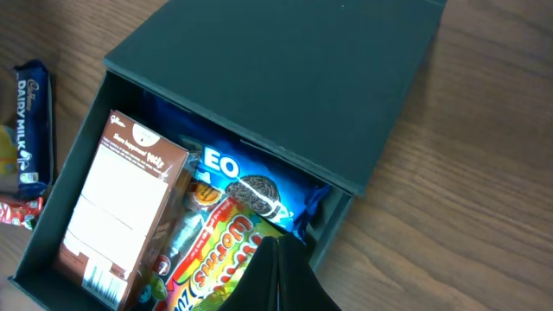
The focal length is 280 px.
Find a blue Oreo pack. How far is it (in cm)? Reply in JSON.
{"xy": [238, 169], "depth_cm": 21.4}
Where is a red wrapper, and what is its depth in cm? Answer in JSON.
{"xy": [20, 214], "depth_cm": 28.6}
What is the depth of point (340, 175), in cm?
16.2
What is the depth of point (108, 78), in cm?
20.5
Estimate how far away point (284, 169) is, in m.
0.209
